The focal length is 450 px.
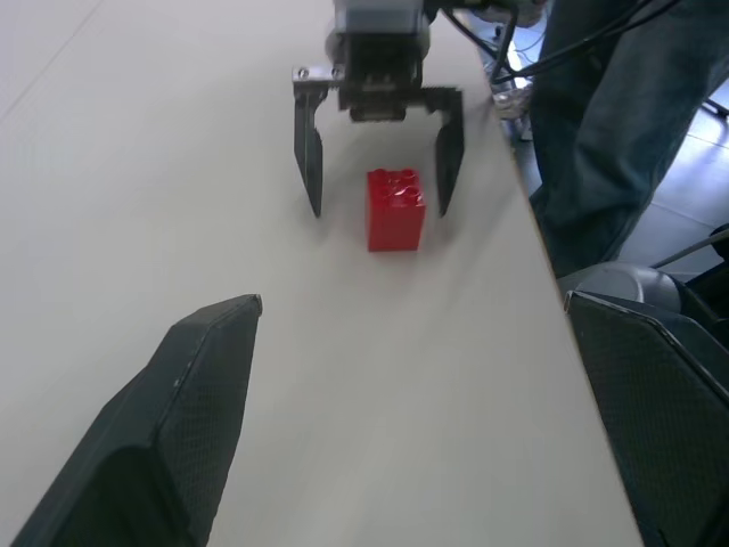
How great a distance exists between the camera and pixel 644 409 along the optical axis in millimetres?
76

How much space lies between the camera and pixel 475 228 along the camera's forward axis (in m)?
0.270

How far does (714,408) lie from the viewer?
63 millimetres

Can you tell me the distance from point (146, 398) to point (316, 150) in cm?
21.8

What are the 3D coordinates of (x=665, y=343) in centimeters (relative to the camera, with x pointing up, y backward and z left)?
(-1.1, -7.0, -4.8)

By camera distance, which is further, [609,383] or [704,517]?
[609,383]

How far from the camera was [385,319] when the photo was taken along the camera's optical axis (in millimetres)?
232

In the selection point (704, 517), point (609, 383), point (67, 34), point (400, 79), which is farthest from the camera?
point (67, 34)

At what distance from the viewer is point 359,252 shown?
10.12 inches

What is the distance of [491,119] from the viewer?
33.4 cm

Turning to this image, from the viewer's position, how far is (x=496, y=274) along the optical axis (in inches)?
9.86

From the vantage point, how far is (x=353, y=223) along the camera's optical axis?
268mm

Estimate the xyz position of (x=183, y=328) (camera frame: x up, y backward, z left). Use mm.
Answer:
(-9, -76, 31)

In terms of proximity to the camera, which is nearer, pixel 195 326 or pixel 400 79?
pixel 195 326

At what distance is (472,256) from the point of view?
257 millimetres

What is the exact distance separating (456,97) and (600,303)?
0.642 feet

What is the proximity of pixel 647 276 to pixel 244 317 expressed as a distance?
0.477 metres

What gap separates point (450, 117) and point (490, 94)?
124mm

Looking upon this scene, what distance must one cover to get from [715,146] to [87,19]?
1.519m

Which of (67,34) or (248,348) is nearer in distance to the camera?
(248,348)

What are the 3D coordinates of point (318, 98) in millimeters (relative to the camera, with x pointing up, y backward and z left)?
(100, -252, 26)

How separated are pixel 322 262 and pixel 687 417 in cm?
20.0

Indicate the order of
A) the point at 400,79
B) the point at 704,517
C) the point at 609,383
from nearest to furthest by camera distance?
1. the point at 704,517
2. the point at 609,383
3. the point at 400,79
